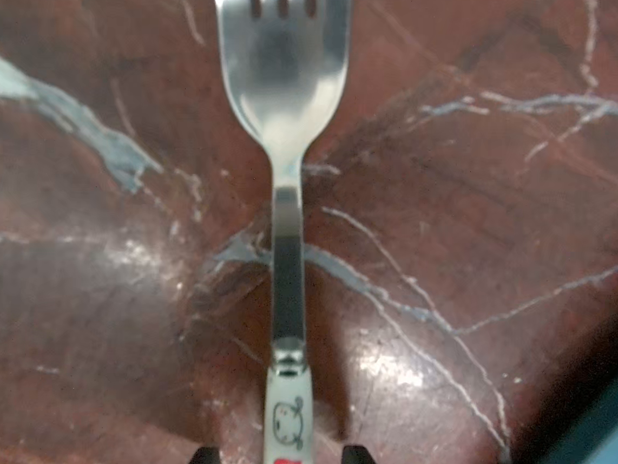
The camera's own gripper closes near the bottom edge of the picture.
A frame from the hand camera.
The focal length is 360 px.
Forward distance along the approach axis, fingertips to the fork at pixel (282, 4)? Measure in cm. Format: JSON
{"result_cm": 1.3}
